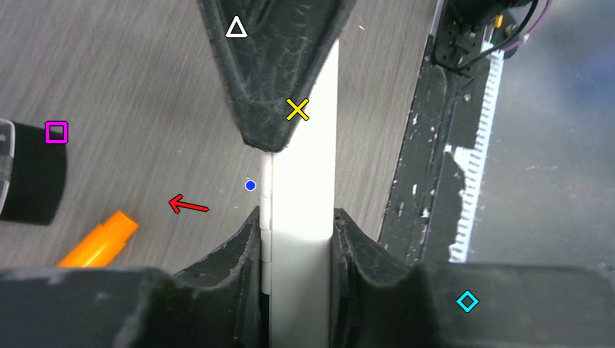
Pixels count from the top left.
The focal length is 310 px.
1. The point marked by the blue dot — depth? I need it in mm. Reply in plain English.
The point marked by the blue dot appears at a camera distance of 355 millimetres.
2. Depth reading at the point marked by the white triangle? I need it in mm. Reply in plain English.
The point marked by the white triangle is at a depth of 89 millimetres.
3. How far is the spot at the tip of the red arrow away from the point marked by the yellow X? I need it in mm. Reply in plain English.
The distance of the spot at the tip of the red arrow from the point marked by the yellow X is about 280 millimetres.
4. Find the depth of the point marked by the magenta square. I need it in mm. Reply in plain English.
Looking through the camera, the point marked by the magenta square is about 307 millimetres away.
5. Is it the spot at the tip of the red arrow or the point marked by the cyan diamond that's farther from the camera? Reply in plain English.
Looking at the spot at the tip of the red arrow and the point marked by the cyan diamond, the one further back is the spot at the tip of the red arrow.
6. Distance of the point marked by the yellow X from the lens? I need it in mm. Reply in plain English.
By my estimate, the point marked by the yellow X is 94 millimetres from the camera.
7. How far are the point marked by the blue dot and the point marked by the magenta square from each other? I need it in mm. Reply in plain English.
The vector from the point marked by the blue dot to the point marked by the magenta square has a length of 197 millimetres.
